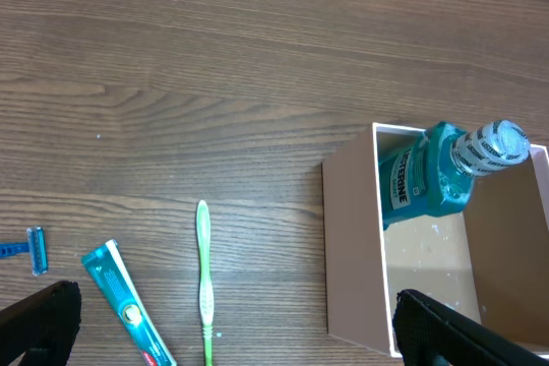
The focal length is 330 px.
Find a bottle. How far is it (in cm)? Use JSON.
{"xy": [428, 177], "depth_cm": 25.5}
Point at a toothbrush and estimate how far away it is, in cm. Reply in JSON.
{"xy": [205, 285], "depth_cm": 31.2}
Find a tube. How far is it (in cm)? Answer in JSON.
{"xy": [124, 306], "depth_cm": 28.9}
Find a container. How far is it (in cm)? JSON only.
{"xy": [357, 255], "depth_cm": 28.7}
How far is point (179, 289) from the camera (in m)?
0.316
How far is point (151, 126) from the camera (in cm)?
35.6
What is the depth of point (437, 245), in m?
0.381
